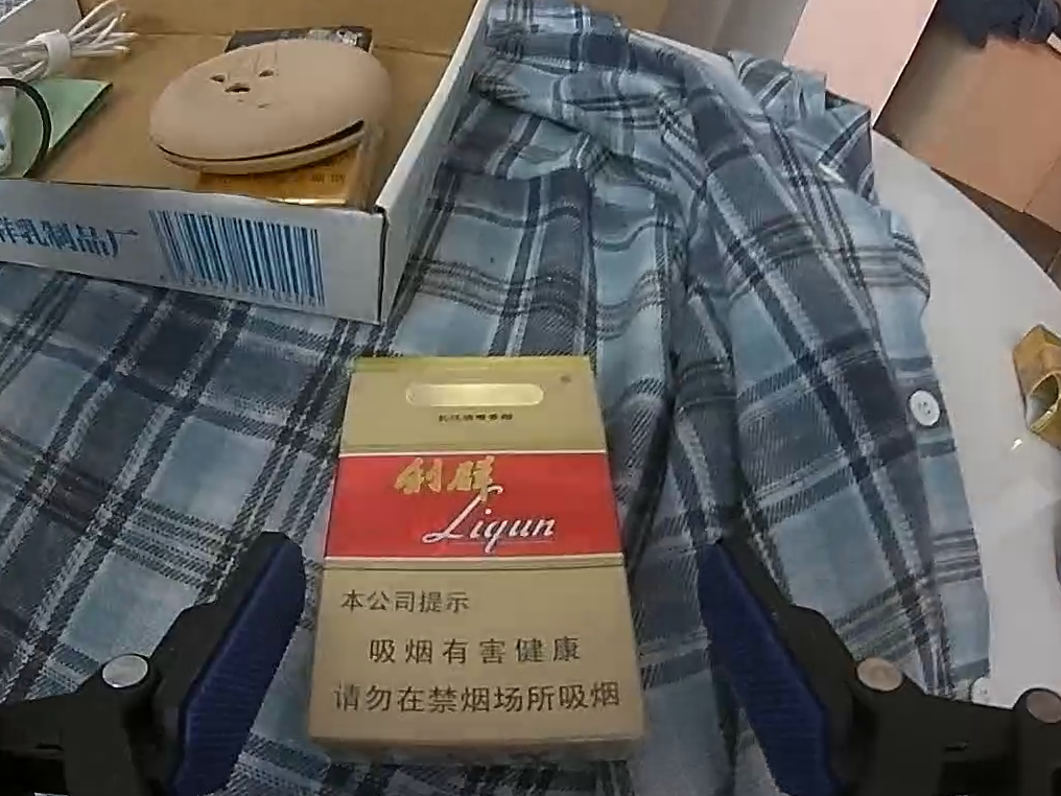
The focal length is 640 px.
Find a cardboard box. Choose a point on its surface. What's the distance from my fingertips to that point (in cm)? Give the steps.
Where the fingertips would meet: at (500, 550), depth: about 12.9 cm
Cardboard box: at (472, 597), depth: about 10.7 cm
Forward = object depth - fingertip depth = 10.7 - 12.9 = -2.2 cm
Right of the fingertips: about -0.5 cm
Down from the fingertips: about 0.2 cm
Straight-line distance = sqrt(forward^2 + right^2 + down^2) = sqrt((-2.2)^2 + (-0.5)^2 + 0.2^2) = 2.3 cm
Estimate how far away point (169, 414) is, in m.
0.15
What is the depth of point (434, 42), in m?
0.28
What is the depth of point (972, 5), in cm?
78.1
